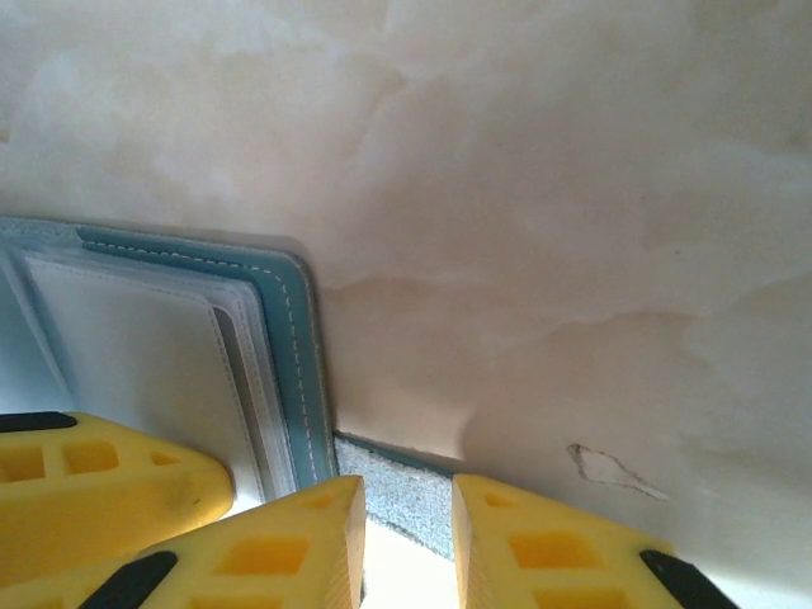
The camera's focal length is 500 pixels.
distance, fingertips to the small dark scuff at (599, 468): 34 millimeters
